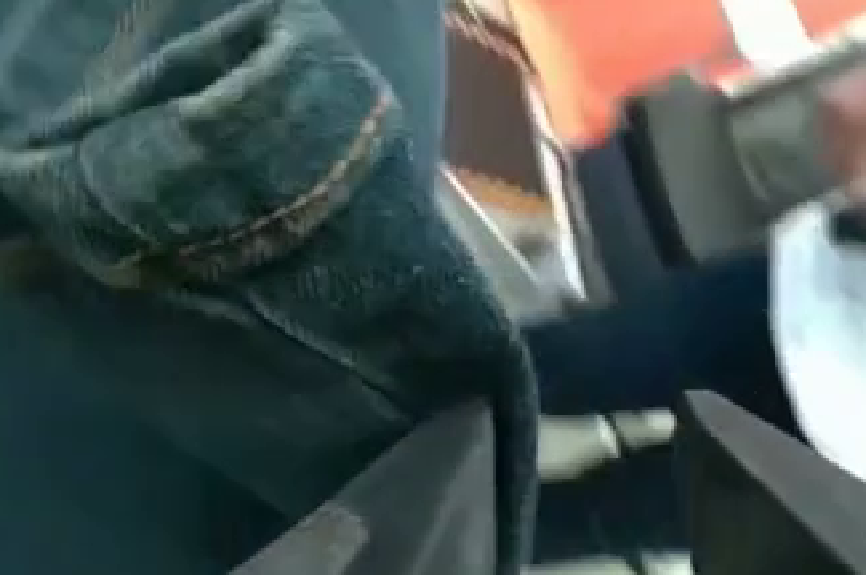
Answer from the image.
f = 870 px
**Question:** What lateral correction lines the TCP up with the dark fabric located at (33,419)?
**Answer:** 13.6 centimeters to the left

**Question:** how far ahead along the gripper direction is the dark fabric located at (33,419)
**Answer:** 10.5 centimeters

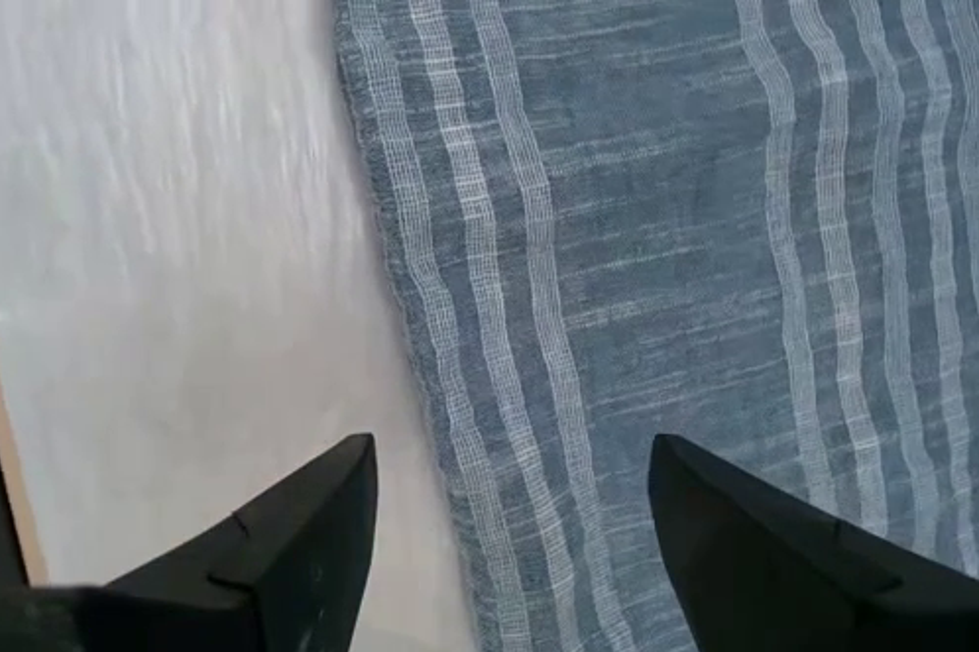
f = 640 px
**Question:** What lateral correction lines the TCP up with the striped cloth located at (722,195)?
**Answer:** 6.3 centimeters to the right

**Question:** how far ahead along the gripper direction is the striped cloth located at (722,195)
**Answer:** 8.5 centimeters

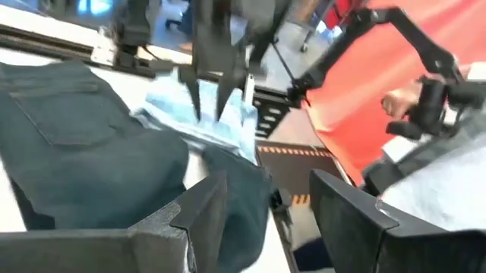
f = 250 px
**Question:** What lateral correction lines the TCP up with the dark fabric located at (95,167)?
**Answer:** 26.3 centimeters to the left

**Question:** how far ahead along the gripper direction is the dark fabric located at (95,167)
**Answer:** 27.0 centimeters

